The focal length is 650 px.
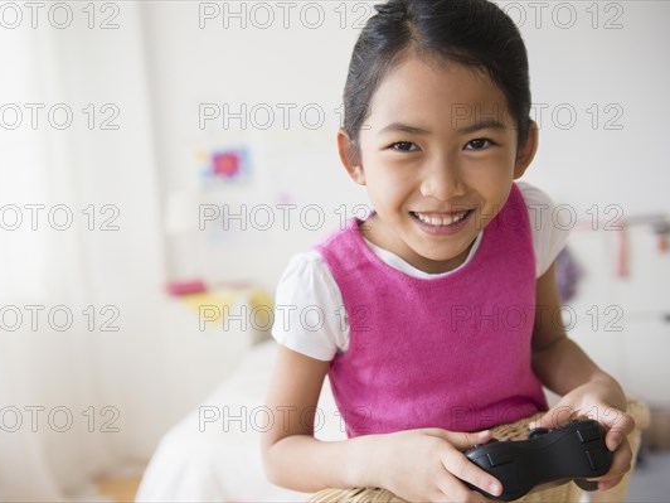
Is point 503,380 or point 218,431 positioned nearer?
point 503,380

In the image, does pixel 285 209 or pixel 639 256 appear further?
pixel 285 209

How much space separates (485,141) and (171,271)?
2.46 metres

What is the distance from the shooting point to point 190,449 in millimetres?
1420

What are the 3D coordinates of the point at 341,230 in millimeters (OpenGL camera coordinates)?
(8, 25, -751)

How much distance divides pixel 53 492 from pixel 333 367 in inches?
57.8

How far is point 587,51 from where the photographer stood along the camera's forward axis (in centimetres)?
221

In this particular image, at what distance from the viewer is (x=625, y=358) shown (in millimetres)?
2211

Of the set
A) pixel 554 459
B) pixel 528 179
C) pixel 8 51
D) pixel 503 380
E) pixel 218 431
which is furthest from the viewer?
pixel 528 179

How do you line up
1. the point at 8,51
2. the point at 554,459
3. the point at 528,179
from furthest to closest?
the point at 528,179, the point at 8,51, the point at 554,459

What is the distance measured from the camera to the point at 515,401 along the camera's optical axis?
2.50 ft

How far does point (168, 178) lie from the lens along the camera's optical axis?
9.43 feet

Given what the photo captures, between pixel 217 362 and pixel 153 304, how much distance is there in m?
0.41

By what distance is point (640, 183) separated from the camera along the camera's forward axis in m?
2.45

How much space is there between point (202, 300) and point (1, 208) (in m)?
0.88

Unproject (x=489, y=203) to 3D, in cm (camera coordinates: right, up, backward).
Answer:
(15, 5, -65)

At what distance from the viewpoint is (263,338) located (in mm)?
2682

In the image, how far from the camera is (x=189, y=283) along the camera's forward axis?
265cm

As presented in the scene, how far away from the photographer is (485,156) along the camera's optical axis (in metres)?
0.62

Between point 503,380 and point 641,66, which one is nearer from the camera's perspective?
point 503,380

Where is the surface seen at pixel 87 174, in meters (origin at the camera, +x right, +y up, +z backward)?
(-0.98, 0.30, -2.56)

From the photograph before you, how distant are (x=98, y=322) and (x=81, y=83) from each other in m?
0.93

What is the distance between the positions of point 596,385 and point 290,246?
2224mm
